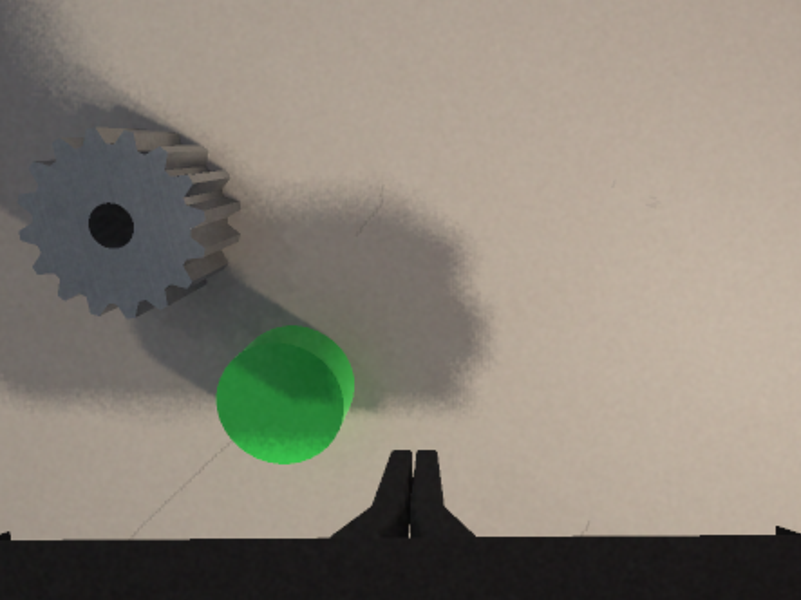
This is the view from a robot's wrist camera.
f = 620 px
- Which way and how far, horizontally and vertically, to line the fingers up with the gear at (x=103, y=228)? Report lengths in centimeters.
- left by 8.0cm / up by 6.0cm
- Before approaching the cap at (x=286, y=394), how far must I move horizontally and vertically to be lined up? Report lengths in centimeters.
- left by 3.5cm / up by 1.4cm
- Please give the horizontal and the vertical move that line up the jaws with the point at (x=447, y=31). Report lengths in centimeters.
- right by 0.8cm / up by 11.0cm
